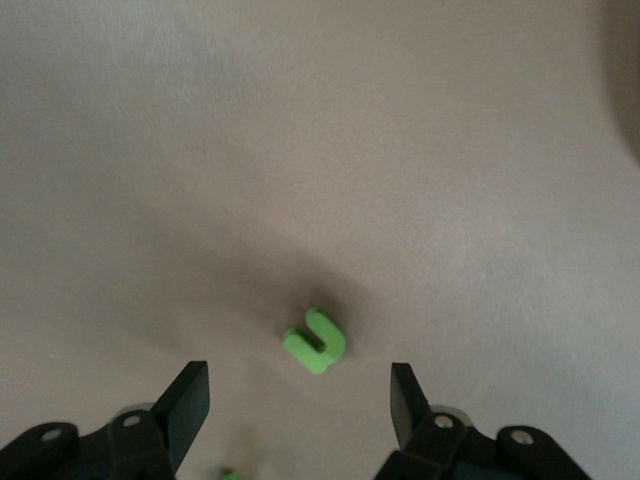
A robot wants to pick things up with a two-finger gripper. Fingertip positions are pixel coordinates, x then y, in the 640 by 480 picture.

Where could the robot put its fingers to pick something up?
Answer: [[286, 399], [349, 274]]

